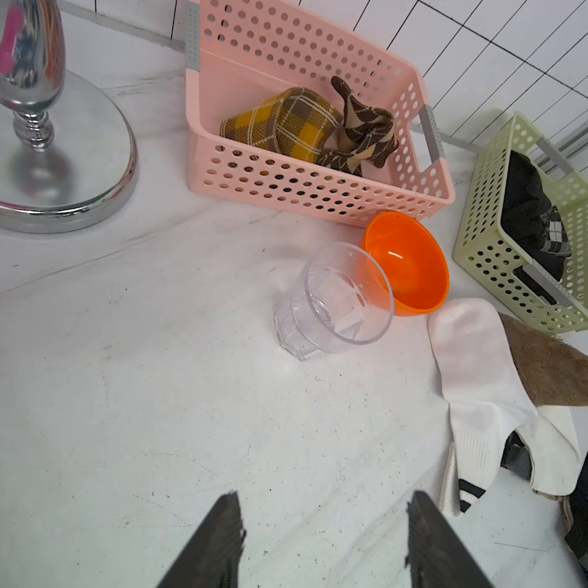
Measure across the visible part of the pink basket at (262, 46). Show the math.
Actual size ~ 22.7 cm
Edges: (297, 212), (335, 25)
Size in pixels = sqrt((335 - 297)**2 + (212 - 25)**2) = 191 px
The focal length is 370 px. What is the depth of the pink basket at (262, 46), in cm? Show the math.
Depth = focal length * actual size / size in pixels = 370 * 22.7 / 191 = 44.0 cm
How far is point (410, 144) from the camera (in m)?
0.48
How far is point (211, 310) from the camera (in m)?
0.32
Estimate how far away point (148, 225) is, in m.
0.32
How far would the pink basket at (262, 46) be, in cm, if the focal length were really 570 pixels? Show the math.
Depth = focal length * actual size / size in pixels = 570 * 22.7 / 191 = 67.7 cm
